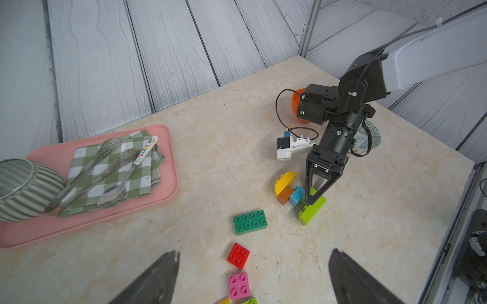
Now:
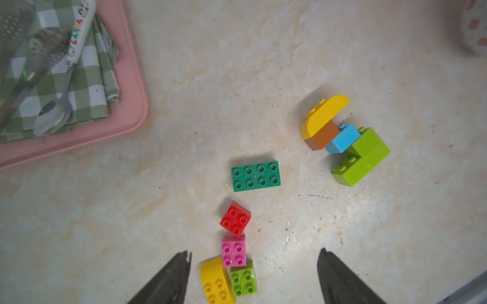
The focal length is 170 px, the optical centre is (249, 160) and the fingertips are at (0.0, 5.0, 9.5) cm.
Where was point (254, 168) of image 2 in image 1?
[248, 215]
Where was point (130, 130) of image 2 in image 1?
[164, 200]
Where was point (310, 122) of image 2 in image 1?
[276, 187]
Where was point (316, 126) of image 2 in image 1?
[280, 188]
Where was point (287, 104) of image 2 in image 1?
[263, 180]
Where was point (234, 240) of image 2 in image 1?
[239, 273]
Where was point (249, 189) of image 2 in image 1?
[247, 230]
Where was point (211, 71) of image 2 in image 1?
[218, 166]
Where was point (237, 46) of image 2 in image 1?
[232, 154]
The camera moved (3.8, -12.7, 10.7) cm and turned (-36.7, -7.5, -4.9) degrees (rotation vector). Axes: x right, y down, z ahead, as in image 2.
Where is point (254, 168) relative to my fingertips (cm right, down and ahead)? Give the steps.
Match in image 1: (248, 215)
Lens distortion: small, but non-square pixels can throw off triangulation
Depth by eye ≈ 22.3 cm
Right of the camera = (x − centre x) × depth ÷ focal length = (254 − 249) × 22.3 ÷ 170 = 0.7 cm
Down from the camera = (y − centre y) × depth ÷ focal length = (168 − 160) × 22.3 ÷ 170 = 1.0 cm
From the fingertips = (right, down, depth) − fingertips = (0.7, 1.0, 22.3) − (0.0, 5.0, 9.5) = (0.7, -4.0, 12.8) cm
Between the fingers? no
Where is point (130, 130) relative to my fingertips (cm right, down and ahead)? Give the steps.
Match in image 1: (164, 200)
Lens distortion: small
Corrected for the turn = (164, 200) rotated by (36.7, 7.5, 4.9) degrees = (188, 80)
Shift in x = 188 − 130 = 58 px
Pixels from centre = 188 − 249 = -61 px
Depth = (focal length × move right − pixels from centre × move ahead) ÷ shift = (170 × 3.8 − (-61) × 10.7) ÷ 58 = (646 − (-652.7)) ÷ 58 = 1298.7 ÷ 58 = 22.4 cm
Right of the camera ≈ -15.7 cm
Down from the camera ≈ -3.7 cm
From the fingertips = (right, down, depth) − fingertips = (-15.7, -3.7, 22.4) − (0.0, 5.0, 9.5) = (-15.7, -8.7, 12.9) cm
Between the fingers? no
